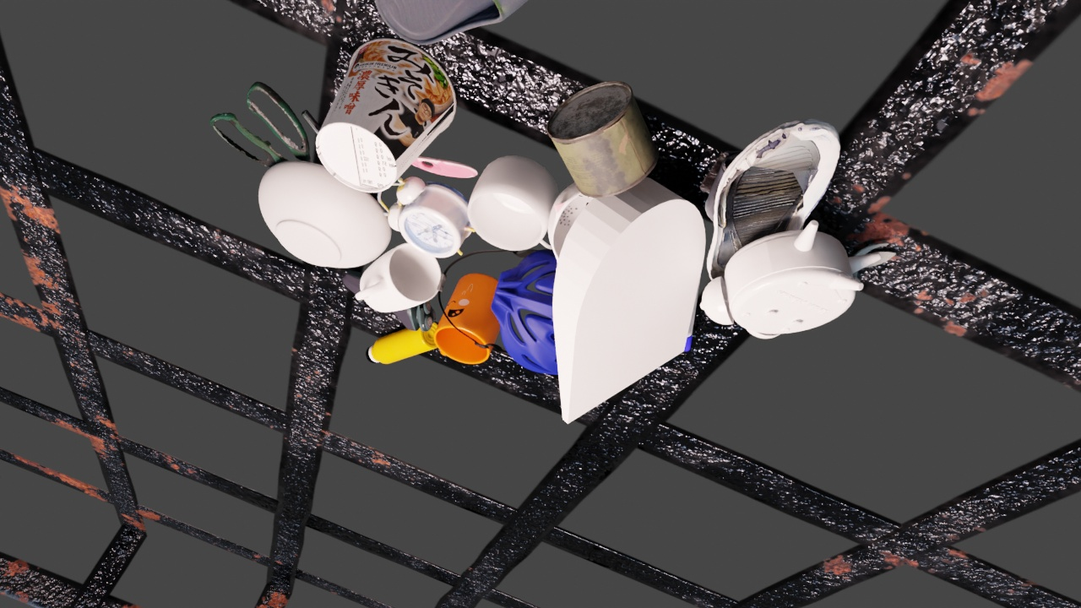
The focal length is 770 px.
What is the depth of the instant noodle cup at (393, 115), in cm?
80.3
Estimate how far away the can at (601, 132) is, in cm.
76.0
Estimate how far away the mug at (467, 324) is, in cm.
105.0
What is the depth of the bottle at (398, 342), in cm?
118.6
